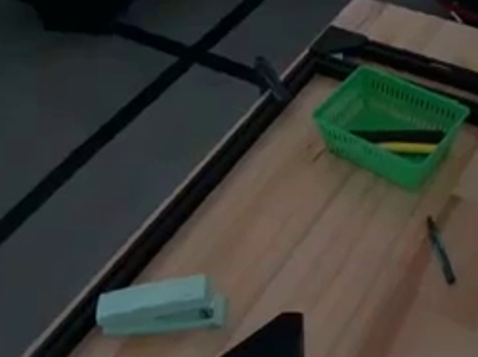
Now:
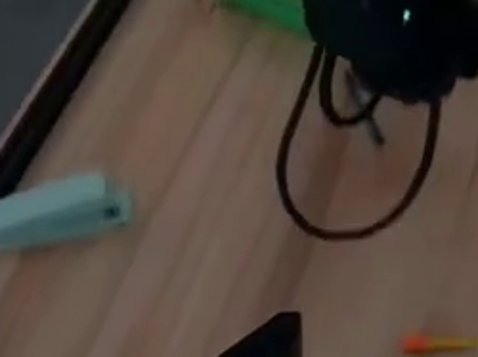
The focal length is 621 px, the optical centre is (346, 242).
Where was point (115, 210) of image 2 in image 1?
[209, 312]
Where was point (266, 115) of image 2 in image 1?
[353, 246]
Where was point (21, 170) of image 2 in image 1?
[140, 269]
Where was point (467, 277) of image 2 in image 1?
out of view
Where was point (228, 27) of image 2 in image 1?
[332, 170]
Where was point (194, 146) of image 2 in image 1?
[286, 265]
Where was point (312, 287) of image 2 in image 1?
out of view
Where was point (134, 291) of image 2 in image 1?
out of view
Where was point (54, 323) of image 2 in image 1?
out of view
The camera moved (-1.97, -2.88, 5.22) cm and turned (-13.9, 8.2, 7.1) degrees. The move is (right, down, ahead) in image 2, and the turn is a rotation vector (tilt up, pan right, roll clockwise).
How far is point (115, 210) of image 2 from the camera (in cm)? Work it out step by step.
Match in image 1: (209, 312)
Lens distortion: small
Without the rotation = (209, 312) rotated by (13.9, -8.2, -7.1) degrees = (113, 183)
Shift in y = 183 - 210 = -27 px
Pixels from centre = 183 - 242 = -59 px
Depth = (focal length * move down - pixels from centre * move ahead) / shift = (621 * (-2.88) - (-59) * 5.22) / (-27) = (-1788.48 - (-307.98)) / (-27) = -1480.5 / (-27) = 54.8 cm
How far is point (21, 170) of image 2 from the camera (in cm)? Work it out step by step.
Match in image 1: (140, 269)
Lens distortion: small
Without the rotation = (140, 269) rotated by (13.9, -8.2, -7.1) degrees = (27, 147)
Shift in y = 147 - 170 = -23 px
Pixels from centre = 147 - 242 = -95 px
Depth = (focal length * move down - pixels from centre * move ahead) / shift = (621 * (-2.88) - (-95) * 5.22) / (-23) = (-1788.48 - (-495.9)) / (-23) = -1292.58 / (-23) = 56.2 cm
